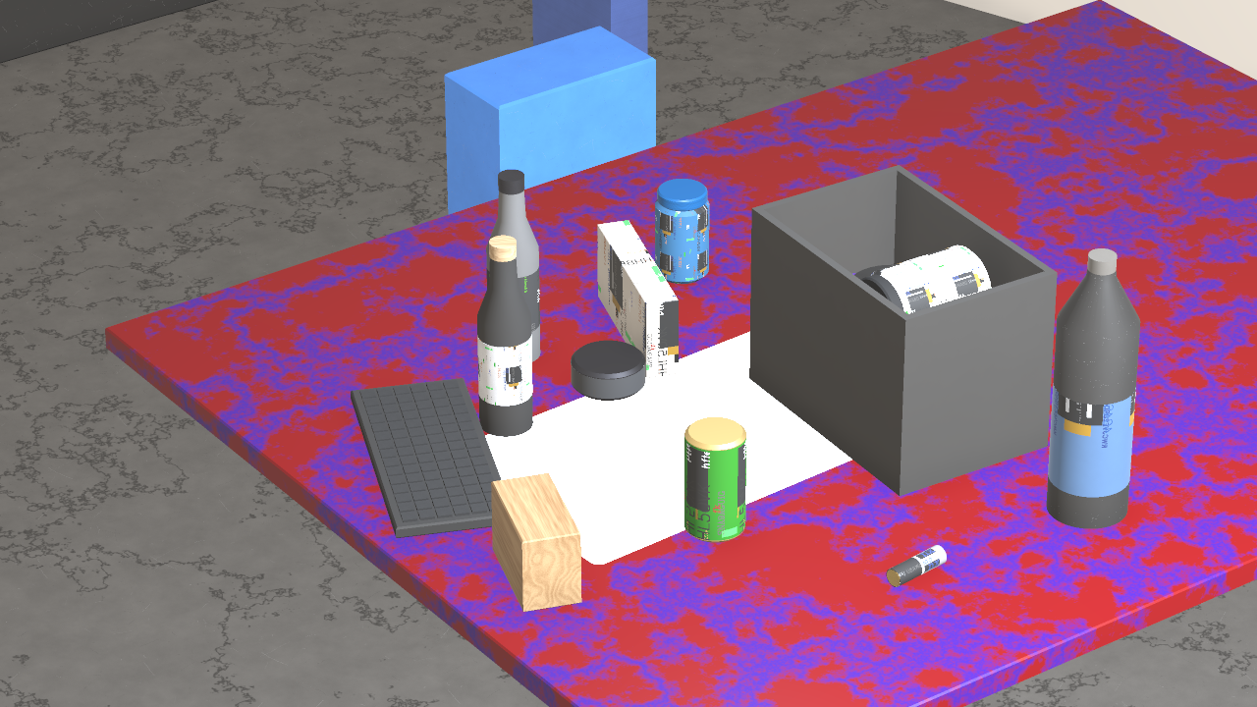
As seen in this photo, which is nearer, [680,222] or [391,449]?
[391,449]

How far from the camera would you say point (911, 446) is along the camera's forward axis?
4499 millimetres

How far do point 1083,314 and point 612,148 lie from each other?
171.5cm

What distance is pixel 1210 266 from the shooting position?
16.315 ft

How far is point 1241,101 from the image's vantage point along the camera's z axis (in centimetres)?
535.8

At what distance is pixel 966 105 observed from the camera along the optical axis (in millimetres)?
5350

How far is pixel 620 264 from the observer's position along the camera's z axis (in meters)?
4.787

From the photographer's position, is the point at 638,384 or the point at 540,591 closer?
the point at 540,591

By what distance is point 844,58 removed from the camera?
732.7 cm

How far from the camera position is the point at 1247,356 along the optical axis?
4784mm

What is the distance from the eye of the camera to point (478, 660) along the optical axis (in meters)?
5.689

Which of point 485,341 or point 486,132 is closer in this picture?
point 485,341

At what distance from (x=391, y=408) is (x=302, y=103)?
2.588 meters

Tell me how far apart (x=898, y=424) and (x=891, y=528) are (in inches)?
4.47

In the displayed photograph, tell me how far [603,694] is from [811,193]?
74.1 centimetres

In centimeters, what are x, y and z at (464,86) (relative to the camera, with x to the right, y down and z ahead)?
(-23.1, -37.7, 587.7)

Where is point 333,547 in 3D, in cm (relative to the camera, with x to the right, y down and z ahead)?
(-42.2, 27.7, 593.9)
